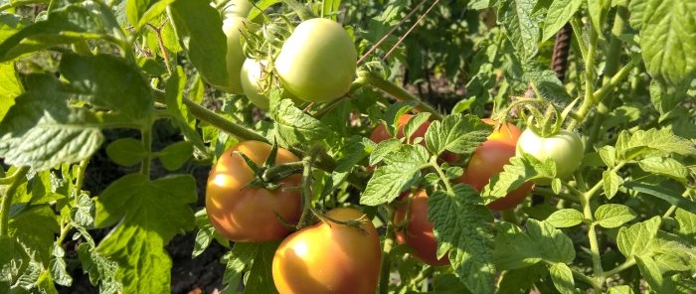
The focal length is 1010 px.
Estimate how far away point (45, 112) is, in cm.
58.9
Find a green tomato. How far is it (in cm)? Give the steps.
Position in the image: (317, 61)
Endpoints: (305, 100), (330, 20)
Size in pixels = sqrt((330 - 305)**2 + (100 - 20)**2) = 84 px
Real size ~ 5.9 cm
Distance = focal length * real size / size in pixels = 1010 * 5.9 / 84 = 70.9 cm
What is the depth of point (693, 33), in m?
0.56
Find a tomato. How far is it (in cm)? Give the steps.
Position in the image: (251, 201)
Endpoints: (228, 149), (272, 239)
Size in pixels = sqrt((272 - 228)**2 + (239 - 149)**2) = 100 px
Real size ~ 7.4 cm
Distance = focal length * real size / size in pixels = 1010 * 7.4 / 100 = 74.7 cm
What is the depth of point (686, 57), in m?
0.56
